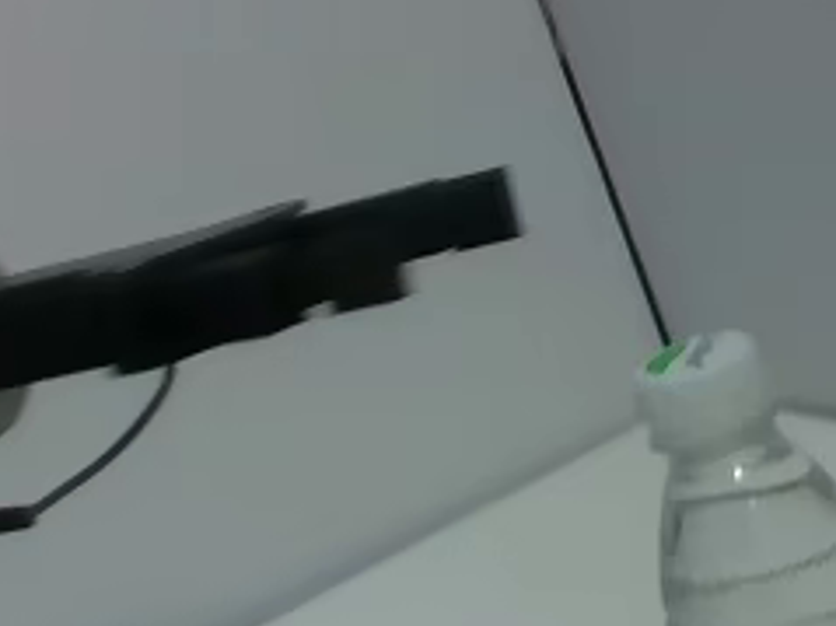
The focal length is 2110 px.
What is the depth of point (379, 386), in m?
0.999
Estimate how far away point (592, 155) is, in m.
1.034
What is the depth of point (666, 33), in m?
0.942
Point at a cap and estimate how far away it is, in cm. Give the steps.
Pixel: (704, 389)
Edge pixels: (641, 414), (763, 368)
Size in pixels = sqrt((763 - 641)**2 + (414 - 368)**2) = 130 px
Actual size ~ 3.1 cm
Distance from the camera = focal length * actual size / size in pixels = 2110 * 3.1 / 130 = 50.3 cm
